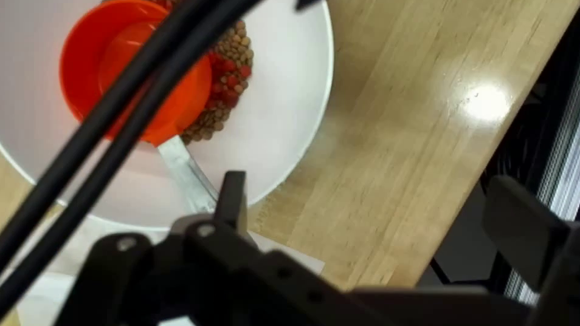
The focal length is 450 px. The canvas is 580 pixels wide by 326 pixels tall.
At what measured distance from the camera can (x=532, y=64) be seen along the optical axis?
28.1 centimetres

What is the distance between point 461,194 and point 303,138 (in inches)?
5.50

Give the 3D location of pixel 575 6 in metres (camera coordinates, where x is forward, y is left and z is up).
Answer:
(0.273, -0.176, 0.097)

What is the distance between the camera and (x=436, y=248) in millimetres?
317

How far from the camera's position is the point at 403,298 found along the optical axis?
0.10 meters

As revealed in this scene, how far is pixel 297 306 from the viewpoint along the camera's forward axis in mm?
83

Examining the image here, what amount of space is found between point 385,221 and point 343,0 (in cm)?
15.0

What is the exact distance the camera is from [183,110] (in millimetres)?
233

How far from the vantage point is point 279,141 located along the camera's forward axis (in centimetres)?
24.3

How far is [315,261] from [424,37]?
168 millimetres

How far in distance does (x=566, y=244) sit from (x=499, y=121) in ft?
0.64

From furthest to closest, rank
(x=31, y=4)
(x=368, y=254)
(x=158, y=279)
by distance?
(x=368, y=254)
(x=31, y=4)
(x=158, y=279)

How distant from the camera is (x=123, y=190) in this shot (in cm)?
24.6

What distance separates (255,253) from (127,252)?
3.0 cm

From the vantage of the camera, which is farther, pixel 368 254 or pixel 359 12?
pixel 368 254

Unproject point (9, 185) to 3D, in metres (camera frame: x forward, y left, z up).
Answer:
(0.302, 0.190, -0.015)

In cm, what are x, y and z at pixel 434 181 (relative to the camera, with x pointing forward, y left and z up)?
(30.2, -9.7, -1.3)

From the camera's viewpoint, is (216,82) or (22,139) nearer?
(22,139)

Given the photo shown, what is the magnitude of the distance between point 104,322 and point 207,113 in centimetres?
19.3

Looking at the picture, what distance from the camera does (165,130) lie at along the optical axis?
23.1 centimetres

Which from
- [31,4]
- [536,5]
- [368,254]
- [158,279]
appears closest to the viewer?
[158,279]

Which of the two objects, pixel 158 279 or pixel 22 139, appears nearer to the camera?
pixel 158 279

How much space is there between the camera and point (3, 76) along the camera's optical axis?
0.22 m
